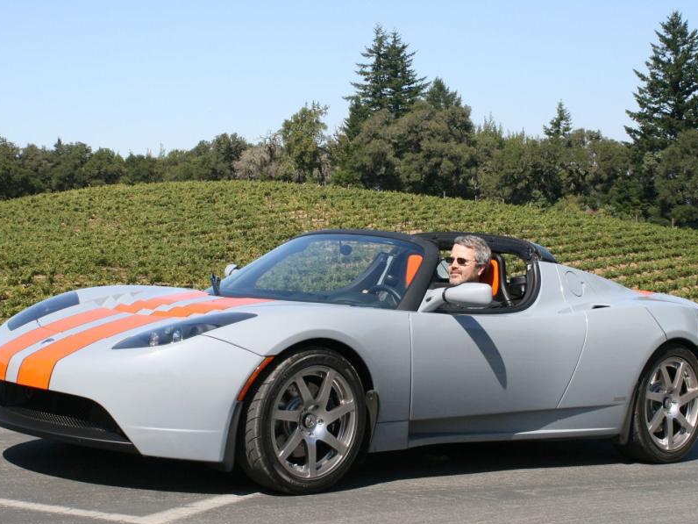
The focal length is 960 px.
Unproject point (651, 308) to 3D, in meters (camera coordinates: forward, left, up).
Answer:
(6.29, -1.97, -0.30)

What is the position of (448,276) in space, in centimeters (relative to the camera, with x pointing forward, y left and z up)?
(635, -66, -9)

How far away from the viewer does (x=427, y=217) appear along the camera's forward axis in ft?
167

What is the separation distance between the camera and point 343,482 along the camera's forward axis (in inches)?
198

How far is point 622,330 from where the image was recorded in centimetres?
606

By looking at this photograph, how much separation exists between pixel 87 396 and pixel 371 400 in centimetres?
139

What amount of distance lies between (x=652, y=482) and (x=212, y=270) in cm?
2396

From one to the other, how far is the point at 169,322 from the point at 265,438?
74 cm

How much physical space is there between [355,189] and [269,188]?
604cm

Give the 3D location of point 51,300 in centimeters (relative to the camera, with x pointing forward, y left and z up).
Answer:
(560, 174, -23)

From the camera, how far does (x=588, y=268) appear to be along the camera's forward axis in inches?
1410

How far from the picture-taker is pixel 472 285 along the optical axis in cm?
507

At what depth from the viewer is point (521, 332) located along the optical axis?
5.59 meters

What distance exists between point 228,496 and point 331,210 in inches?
1945

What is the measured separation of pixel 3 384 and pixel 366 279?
2039 mm

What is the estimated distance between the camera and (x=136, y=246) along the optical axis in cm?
3639

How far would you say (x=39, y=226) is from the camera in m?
47.4

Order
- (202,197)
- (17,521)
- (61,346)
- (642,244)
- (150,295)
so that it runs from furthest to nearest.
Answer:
(202,197) > (642,244) > (150,295) > (61,346) > (17,521)

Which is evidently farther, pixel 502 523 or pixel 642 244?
pixel 642 244

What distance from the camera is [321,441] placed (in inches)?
183

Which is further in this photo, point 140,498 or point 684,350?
point 684,350

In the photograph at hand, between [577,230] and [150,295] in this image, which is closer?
[150,295]

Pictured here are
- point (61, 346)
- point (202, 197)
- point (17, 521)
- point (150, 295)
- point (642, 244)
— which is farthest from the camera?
point (202, 197)
